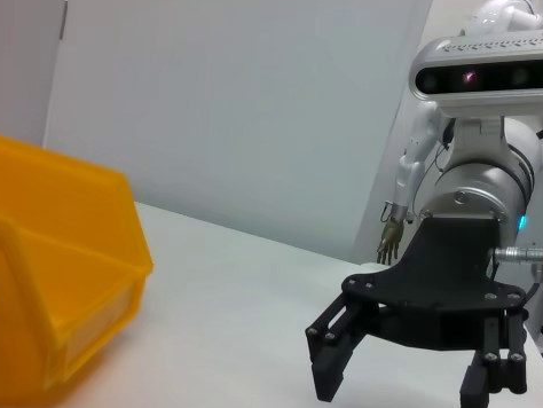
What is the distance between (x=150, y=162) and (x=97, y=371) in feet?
1.388

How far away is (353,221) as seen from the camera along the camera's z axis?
839 mm

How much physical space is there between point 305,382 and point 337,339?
132 mm

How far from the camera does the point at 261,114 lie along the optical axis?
82.0 centimetres

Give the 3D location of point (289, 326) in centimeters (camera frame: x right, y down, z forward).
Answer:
(1.6, 10.7, 60.6)

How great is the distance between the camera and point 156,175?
2.807ft

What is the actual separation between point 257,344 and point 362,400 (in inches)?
3.76

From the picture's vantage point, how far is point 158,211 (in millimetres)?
818

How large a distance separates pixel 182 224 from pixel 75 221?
0.306 meters

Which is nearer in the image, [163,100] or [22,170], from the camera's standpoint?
[22,170]

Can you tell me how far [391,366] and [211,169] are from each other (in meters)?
0.361

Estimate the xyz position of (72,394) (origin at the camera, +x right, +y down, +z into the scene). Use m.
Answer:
(-0.124, 0.120, 0.432)

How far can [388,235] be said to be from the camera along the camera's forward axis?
2488mm

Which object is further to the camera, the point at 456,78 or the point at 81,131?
the point at 81,131

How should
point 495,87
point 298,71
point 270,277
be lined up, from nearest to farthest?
point 495,87, point 270,277, point 298,71

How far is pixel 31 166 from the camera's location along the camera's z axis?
489 mm

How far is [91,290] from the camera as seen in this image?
493 mm

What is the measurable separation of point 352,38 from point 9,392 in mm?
547

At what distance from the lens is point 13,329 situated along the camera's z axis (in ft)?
1.228

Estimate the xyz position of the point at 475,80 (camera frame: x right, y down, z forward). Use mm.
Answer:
(122, -73, 426)

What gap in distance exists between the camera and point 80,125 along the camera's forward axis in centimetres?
85.3

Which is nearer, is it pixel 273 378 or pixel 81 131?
pixel 273 378

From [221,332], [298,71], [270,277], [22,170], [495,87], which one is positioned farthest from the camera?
[298,71]
